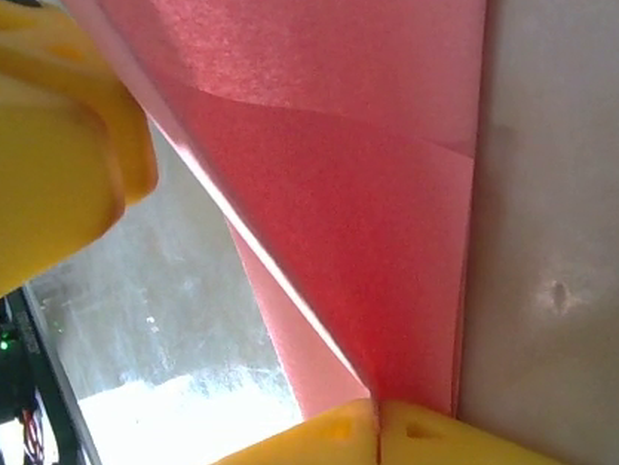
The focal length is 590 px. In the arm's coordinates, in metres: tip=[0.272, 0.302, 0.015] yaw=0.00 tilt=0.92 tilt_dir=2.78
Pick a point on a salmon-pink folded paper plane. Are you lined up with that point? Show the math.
Salmon-pink folded paper plane: at (349, 54)
Where the gripper would land if lowered straight down: (407, 419)
Gap right in the image ≈ 0.004 m
Gap up in the image ≈ 0.058 m
Image right, in the arm's axes = (cos(yaw), sin(yaw)) = (cos(0.00), sin(0.00)) = (1.000, 0.000)
Image up, in the arm's axes = (-sin(yaw), cos(yaw)) = (0.000, 1.000)
Move = gap right * image right + gap up * image up = 0.004 * (1.000, 0.000) + 0.058 * (0.000, 1.000) = (0.004, 0.058) m
Goal = tip + move = (0.272, 0.302) + (0.004, 0.058) = (0.276, 0.360) m
Distance to move = sqrt(0.004^2 + 0.058^2) = 0.058 m
Lined up (within 0.02 m)? 0.058 >= 0.02, so no
